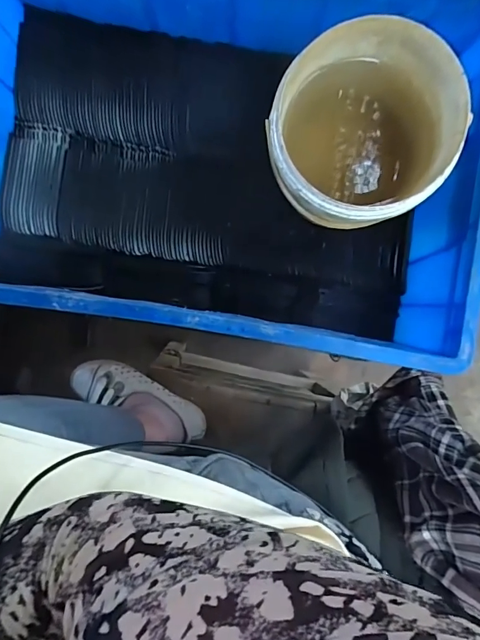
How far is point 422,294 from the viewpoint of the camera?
0.468 m

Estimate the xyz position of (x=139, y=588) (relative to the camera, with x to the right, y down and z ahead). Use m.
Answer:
(-0.039, 0.104, 0.164)

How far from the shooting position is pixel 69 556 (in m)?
0.201

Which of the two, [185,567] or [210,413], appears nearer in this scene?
[185,567]

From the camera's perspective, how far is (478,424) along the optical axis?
119.8 cm

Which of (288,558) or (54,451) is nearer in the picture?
(288,558)

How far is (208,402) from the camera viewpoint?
2.307 ft

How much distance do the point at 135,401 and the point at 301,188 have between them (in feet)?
1.380

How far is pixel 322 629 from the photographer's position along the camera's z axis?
0.130 meters

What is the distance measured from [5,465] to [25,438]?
24mm

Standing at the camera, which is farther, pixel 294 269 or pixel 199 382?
pixel 199 382

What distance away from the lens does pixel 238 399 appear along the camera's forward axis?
2.249ft

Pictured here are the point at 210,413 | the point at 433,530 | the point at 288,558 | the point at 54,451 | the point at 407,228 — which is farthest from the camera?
the point at 210,413

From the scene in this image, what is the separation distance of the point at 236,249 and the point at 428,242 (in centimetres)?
21.3

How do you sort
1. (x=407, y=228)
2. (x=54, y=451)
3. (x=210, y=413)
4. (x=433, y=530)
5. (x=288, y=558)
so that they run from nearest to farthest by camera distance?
(x=288, y=558)
(x=54, y=451)
(x=433, y=530)
(x=407, y=228)
(x=210, y=413)

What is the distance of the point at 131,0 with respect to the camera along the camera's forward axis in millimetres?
440

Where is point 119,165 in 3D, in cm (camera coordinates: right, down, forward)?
(-14.3, -18.2, 50.0)

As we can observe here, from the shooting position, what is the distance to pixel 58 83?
489mm

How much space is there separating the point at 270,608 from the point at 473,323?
0.328 m

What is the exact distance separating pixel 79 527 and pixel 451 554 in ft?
1.114

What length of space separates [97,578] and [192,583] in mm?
52

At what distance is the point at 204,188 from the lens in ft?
1.657

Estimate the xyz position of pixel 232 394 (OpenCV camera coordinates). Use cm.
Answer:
(-1.3, 12.2, 69.2)
